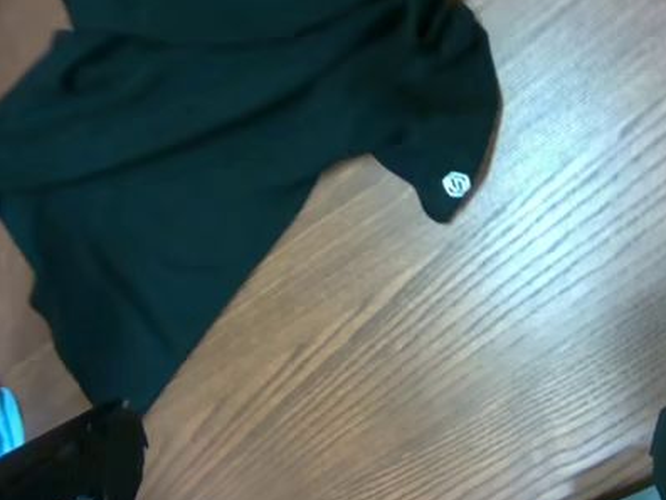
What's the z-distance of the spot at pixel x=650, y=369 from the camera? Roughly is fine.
~13 inches
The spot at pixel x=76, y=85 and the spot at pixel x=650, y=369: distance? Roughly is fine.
~23 inches
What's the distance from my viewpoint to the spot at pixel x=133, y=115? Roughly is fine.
~21 inches
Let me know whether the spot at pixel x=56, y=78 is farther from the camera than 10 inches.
yep
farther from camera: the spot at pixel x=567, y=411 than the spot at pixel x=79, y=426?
yep
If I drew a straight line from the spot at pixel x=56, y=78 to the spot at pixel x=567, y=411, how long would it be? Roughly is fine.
~22 inches
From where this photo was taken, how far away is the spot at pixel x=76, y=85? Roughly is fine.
~23 inches
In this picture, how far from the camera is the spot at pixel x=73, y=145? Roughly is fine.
~23 inches
